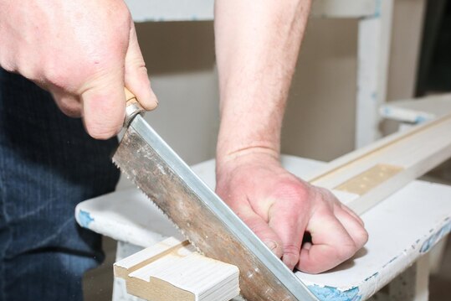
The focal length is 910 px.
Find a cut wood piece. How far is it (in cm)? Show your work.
Location: (179, 277)
Endpoints: (114, 266), (239, 289)
Span in the image = √((239 - 114)² + (289 - 266)²) = 127 px
Actual span ≈ 8.7 cm
Depth = focal length · actual span / span in the image = 910 · 8.7 / 127 = 62.3 cm
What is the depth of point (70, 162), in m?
0.852
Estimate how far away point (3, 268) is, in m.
0.846
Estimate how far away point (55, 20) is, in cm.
60.8
